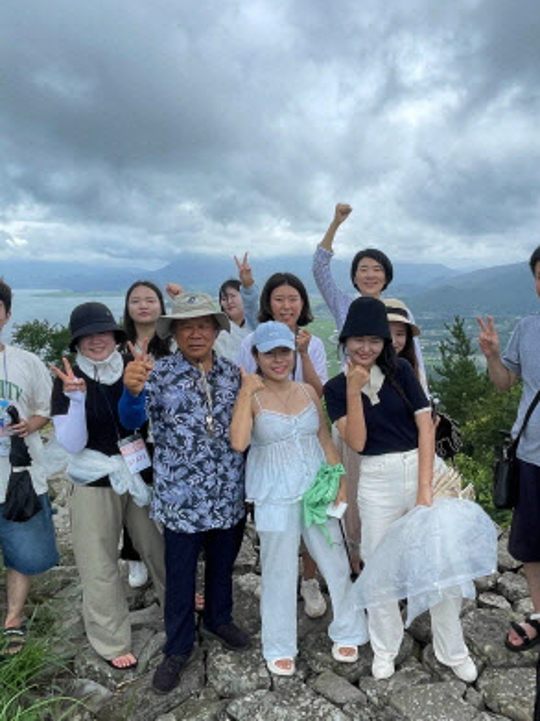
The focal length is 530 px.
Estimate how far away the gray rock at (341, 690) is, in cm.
332.6
